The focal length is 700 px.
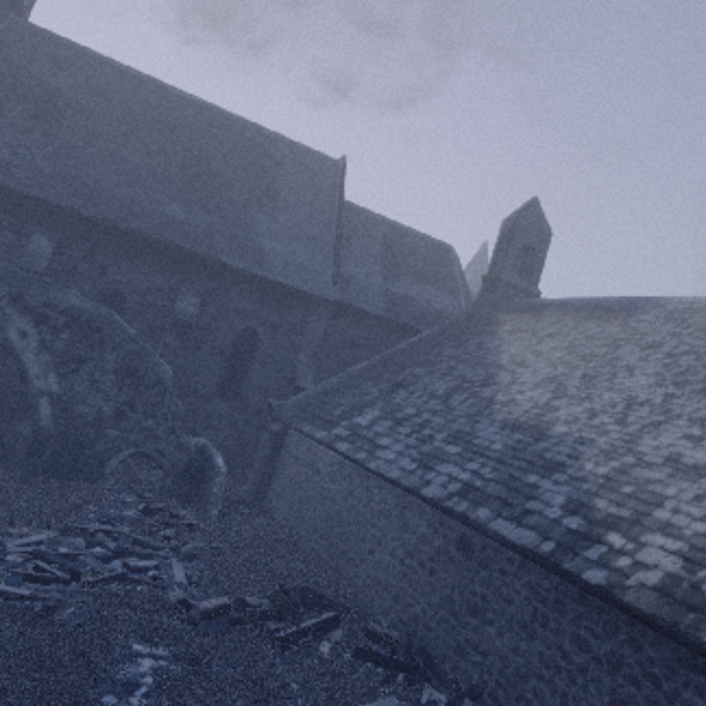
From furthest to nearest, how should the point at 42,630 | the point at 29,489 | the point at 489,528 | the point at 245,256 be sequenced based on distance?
the point at 245,256 > the point at 29,489 > the point at 489,528 > the point at 42,630

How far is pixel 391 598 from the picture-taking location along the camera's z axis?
13.9m

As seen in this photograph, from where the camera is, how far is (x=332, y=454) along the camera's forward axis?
1895 cm

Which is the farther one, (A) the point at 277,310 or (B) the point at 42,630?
(A) the point at 277,310

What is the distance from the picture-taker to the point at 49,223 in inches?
895

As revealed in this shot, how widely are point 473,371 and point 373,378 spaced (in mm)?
4713

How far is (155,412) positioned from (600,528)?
42.2 ft

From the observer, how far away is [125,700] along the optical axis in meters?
9.67

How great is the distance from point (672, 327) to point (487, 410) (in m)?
5.00

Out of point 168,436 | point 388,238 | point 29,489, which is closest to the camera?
point 29,489

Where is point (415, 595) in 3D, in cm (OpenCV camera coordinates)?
(123, 439, 1313)

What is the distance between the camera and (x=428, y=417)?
1735 cm

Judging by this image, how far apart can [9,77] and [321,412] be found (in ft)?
48.7

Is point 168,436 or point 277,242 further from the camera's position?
point 277,242

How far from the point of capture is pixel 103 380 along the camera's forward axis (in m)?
19.1

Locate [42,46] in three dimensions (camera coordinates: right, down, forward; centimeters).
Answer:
(-1041, -1062, 2565)

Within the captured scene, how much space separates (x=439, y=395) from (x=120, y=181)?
13005 millimetres

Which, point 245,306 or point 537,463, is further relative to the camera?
point 245,306

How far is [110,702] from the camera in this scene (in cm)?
892

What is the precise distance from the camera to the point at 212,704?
940cm

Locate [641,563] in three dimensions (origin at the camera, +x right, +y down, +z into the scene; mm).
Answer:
(3755, 2731, 8750)

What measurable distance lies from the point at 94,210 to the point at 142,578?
42.5 feet

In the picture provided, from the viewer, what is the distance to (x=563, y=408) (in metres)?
14.2
